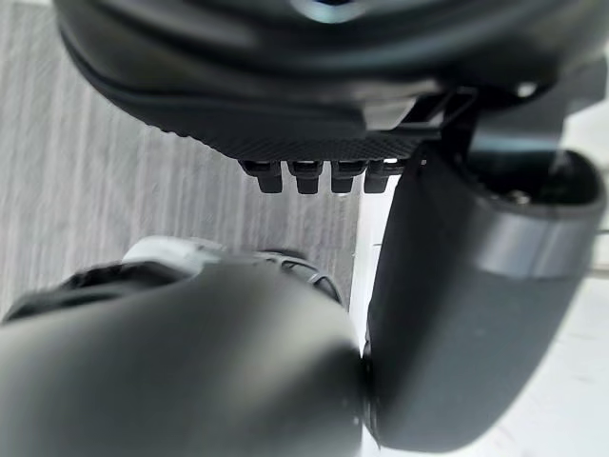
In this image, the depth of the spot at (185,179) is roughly 23.2 in.
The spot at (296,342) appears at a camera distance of 3.6 in.
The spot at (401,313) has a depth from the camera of 2.4 in.
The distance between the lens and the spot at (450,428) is 2.6 in.
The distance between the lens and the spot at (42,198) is 21.1 in.
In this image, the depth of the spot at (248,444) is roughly 2.4 in.
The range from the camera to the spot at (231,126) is 2.4 in.
